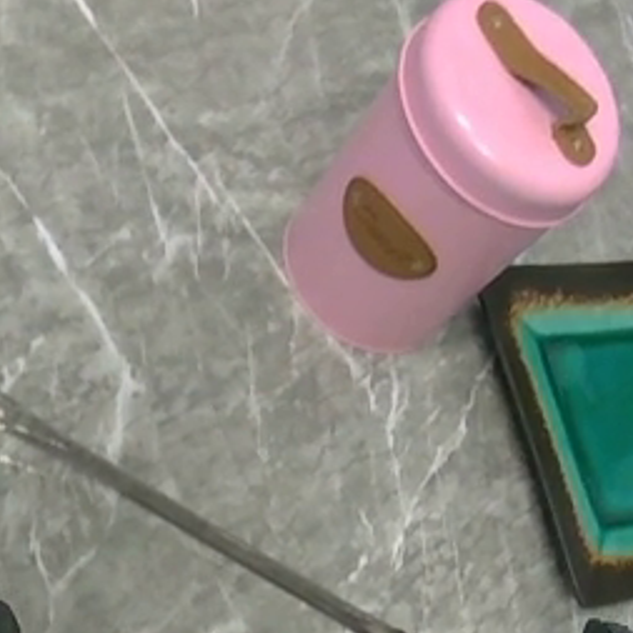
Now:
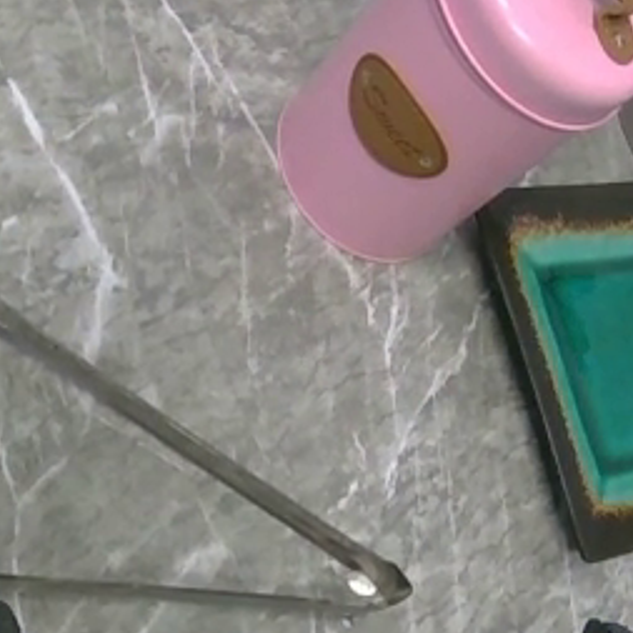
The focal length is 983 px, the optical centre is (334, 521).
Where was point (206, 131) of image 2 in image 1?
[212, 247]
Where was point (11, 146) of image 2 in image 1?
[37, 275]
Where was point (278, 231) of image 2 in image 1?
[282, 331]
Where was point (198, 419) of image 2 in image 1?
[214, 506]
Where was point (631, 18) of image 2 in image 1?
[586, 126]
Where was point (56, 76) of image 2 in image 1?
[76, 211]
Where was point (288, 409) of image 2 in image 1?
[298, 492]
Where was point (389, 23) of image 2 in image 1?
[363, 145]
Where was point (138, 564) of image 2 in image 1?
out of view
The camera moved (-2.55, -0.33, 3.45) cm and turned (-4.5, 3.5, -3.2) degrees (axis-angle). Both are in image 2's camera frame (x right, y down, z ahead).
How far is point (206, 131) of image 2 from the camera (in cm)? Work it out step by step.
In image 1: (212, 247)
Lens distortion: small
Corrected for the turn = (212, 247) rotated by (4.5, -3.5, 3.2) degrees = (165, 150)
Parallax in x = 165 - 206 = -41 px
Pixels from centre = 165 - 334 = -169 px
Depth = (focal length * move right - pixels from centre * move ahead) / parallax = (983 * (-2.55) - (-169) * 3.45) / (-41) = (-2506.65 - (-583.05)) / (-41) = -1923.6 / (-41) = 46.9 cm
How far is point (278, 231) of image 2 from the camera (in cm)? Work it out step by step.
In image 1: (282, 331)
Lens distortion: small
Corrected for the turn = (282, 331) rotated by (4.5, -3.5, 3.2) degrees = (233, 244)
Parallax in x = 233 - 278 = -45 px
Pixels from centre = 233 - 334 = -101 px
Depth = (focal length * move right - pixels from centre * move ahead) / parallax = (983 * (-2.55) - (-101) * 3.45) / (-45) = (-2506.65 - (-348.45)) / (-45) = -2158.2 / (-45) = 48.0 cm
